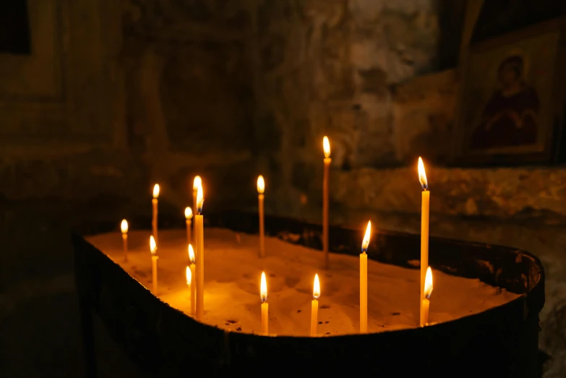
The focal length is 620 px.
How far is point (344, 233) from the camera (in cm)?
94.4
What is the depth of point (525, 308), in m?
0.56
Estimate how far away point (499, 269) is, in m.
0.72
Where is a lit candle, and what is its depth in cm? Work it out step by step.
Position in the image: (423, 230)
Edges: (421, 317), (422, 159)
Span in pixels = sqrt((422 - 421)^2 + (317 - 159)^2) = 158 px
Real span: about 16.0 cm
Depth = focal length * real span / span in pixels = 620 * 16.0 / 158 = 62.8 cm
